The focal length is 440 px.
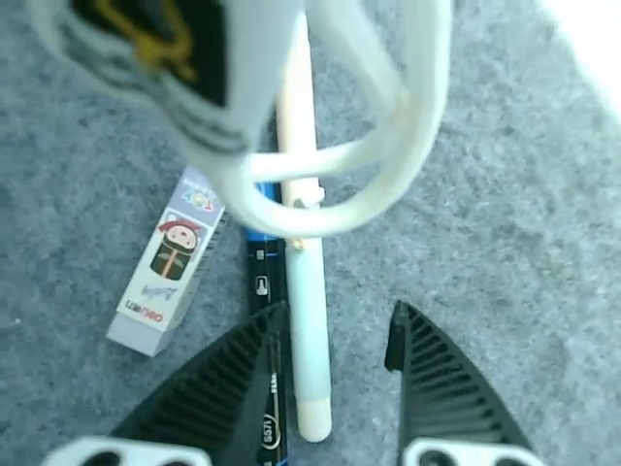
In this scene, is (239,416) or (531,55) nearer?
(239,416)

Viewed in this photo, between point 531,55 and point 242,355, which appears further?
point 531,55

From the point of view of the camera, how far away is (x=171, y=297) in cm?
12.9

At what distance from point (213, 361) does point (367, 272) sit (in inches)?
2.54

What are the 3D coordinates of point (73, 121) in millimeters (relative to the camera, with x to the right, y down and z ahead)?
(-80, -36, 142)

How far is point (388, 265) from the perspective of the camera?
0.149 metres

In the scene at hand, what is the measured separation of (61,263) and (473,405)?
0.129 meters

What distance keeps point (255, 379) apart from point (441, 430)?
4.1cm

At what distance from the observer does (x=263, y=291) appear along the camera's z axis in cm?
13.6

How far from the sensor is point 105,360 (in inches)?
5.61

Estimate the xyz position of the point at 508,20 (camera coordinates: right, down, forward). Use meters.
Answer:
(0.065, -0.074, 0.152)

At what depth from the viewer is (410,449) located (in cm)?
7.5

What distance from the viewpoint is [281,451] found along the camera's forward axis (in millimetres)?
139

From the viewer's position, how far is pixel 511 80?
15.2 cm

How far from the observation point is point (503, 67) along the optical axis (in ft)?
0.499

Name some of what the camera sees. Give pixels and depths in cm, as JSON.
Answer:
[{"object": "dark pen", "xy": [260, 291], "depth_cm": 13.6}, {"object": "eraser", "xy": [164, 273], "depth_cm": 12.9}, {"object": "cream pen", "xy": [309, 319], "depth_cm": 13.7}]

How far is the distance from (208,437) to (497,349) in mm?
108
